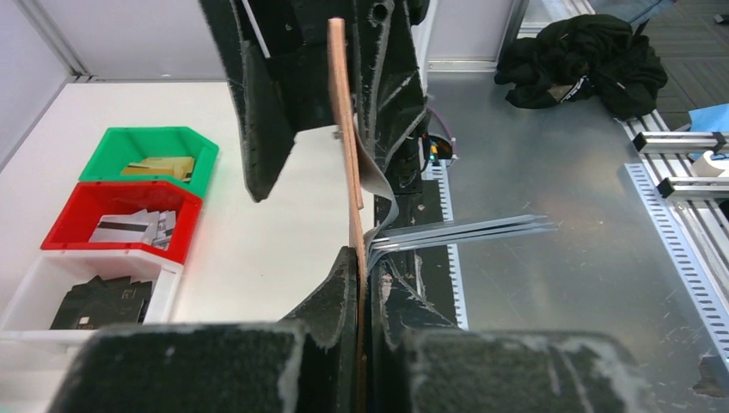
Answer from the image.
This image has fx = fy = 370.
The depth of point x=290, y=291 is 552 millimetres.
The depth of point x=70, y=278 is 537 millimetres.
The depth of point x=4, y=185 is 672 millimetres.
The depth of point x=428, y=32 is 542 millimetres.
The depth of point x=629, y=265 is 572 millimetres.
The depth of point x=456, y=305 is 537 millimetres.
